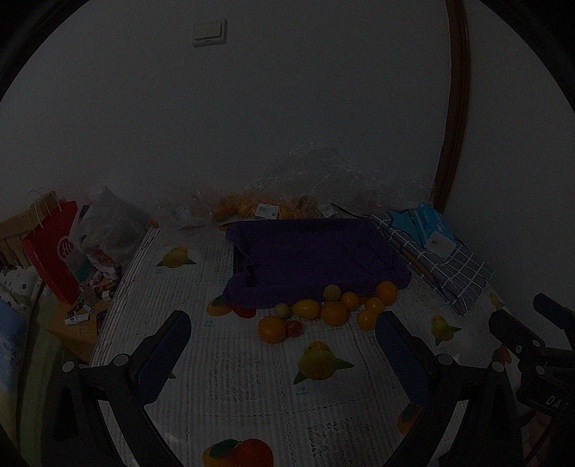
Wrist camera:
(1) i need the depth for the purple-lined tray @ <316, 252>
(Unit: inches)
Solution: 18.5
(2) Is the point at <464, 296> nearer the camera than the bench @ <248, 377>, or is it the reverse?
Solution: bench @ <248, 377>
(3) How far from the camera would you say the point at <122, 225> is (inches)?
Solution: 19.6
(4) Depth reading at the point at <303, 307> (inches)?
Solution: 12.9
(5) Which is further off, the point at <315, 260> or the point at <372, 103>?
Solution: point at <372, 103>
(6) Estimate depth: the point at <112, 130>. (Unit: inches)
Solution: 17.5
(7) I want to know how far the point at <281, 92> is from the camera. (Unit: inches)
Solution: 19.1
